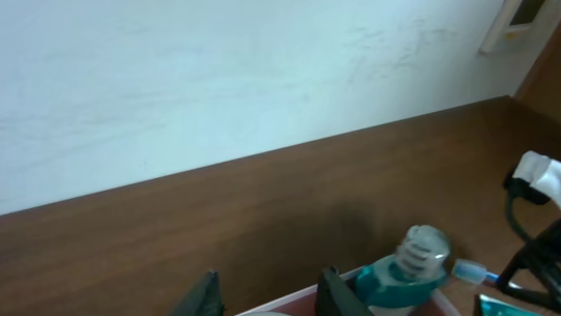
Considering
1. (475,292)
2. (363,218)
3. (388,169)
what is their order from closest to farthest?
(475,292) < (363,218) < (388,169)

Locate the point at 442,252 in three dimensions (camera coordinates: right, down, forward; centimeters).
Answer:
(11.8, 6.9, 24.6)

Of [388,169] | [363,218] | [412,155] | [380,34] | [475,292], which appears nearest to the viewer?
[475,292]

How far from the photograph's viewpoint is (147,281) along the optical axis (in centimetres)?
38.8

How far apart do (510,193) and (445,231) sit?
6.79 inches

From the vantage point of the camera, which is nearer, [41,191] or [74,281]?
[74,281]

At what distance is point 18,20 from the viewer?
12.83 inches

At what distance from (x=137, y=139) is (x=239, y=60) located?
181 millimetres

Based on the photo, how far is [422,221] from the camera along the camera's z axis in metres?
0.512

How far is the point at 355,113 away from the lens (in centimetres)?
65.3

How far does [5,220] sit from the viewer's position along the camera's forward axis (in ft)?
1.416

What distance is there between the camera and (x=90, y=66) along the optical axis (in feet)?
1.256

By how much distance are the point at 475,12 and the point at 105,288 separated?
2.467ft

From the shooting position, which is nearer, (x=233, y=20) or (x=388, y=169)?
(x=233, y=20)

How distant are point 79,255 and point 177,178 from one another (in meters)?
0.173

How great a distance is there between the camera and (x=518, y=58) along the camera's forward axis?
2.653 feet

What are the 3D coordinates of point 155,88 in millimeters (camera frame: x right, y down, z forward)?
(-163, -90, 436)

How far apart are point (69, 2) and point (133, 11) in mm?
61

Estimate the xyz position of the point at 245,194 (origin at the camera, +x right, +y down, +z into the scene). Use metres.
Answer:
(-0.054, 0.056, 0.516)

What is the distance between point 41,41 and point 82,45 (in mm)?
37

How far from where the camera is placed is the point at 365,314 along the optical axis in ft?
0.220

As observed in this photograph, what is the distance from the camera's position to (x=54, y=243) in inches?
16.25

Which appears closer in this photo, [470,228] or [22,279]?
[22,279]
